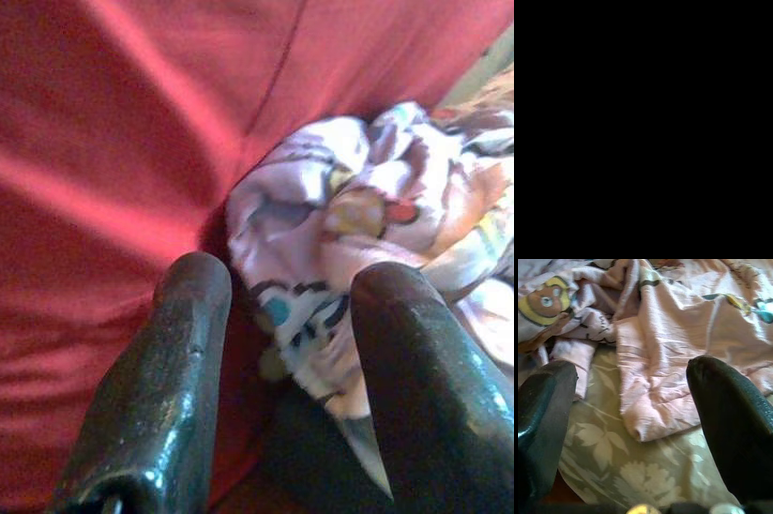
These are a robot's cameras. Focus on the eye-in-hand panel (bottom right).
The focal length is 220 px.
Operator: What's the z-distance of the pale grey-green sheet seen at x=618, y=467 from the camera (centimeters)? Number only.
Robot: 27.6
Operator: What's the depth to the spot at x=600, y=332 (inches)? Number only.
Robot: 13.0
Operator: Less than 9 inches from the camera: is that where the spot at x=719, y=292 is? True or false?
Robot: False.
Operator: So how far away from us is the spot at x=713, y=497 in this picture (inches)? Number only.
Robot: 9.7
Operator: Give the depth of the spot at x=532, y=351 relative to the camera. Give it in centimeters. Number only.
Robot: 28.8
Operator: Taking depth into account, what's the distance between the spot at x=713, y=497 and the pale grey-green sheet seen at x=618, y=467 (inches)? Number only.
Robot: 4.6
